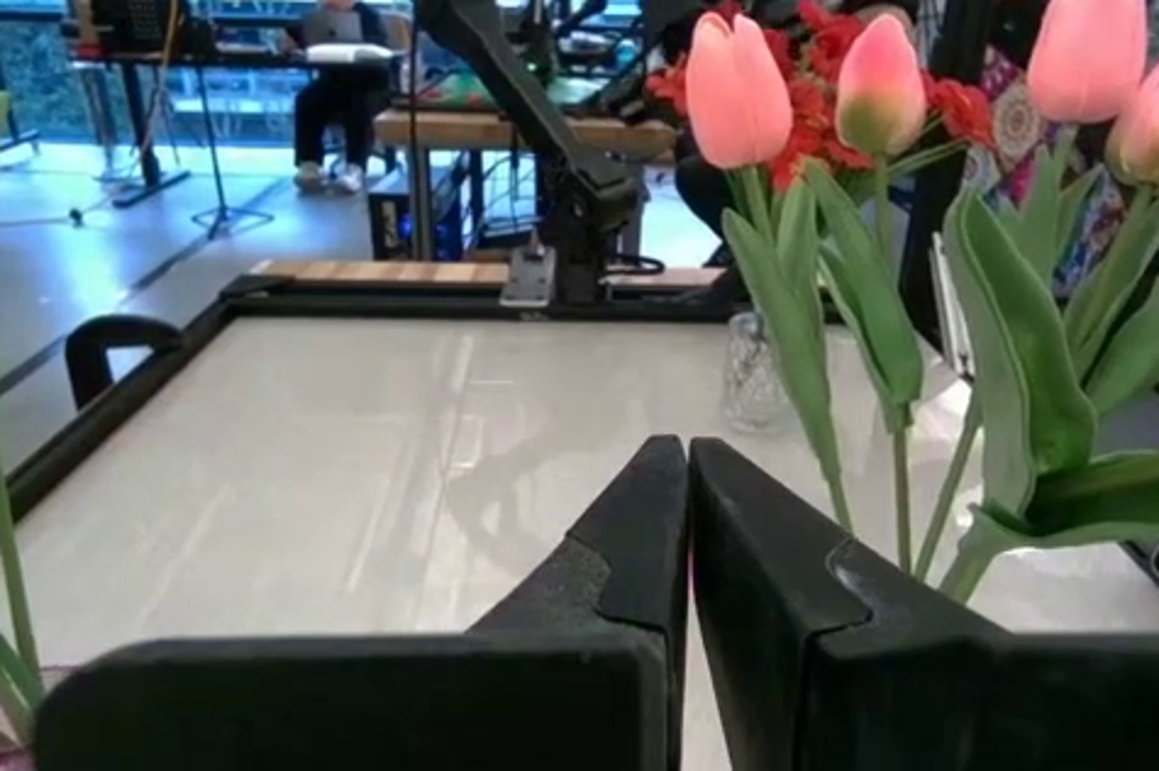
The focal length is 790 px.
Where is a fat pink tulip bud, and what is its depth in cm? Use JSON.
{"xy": [1089, 50], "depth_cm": 23.9}
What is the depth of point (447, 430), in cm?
62.1
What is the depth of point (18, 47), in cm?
394.1
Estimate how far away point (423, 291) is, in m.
0.873
